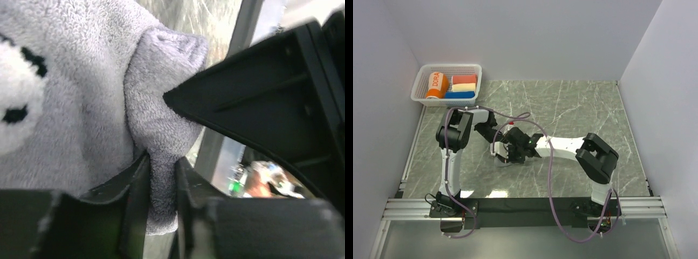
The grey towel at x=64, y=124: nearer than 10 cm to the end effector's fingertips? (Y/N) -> Y.
